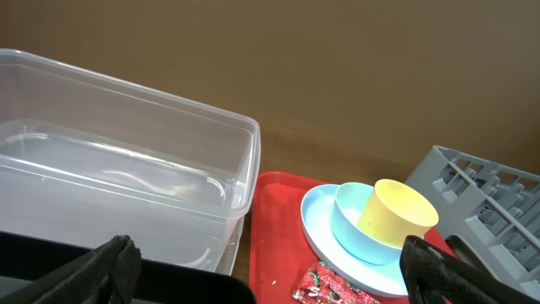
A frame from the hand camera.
Am I supposed to move up or down in my camera frame to point at the crinkled red printed wrapper located at (323, 288)? It's down.
Am I supposed to move up or down in my camera frame to point at the light-blue plate located at (377, 279)? It's down.
Do you know how far the fingertips are from the yellow cup located at (396, 222)? (Unit: millimeters) No need to be exact. The yellow cup located at (396, 222) is 245 mm away.
Can you confirm the crinkled red printed wrapper located at (323, 288) lies to the right of the end effector? Write 1 for yes and 0 for no. 1
Looking at the image, is the light-blue plate located at (377, 279) situated on the gripper's left or right? The answer is right.
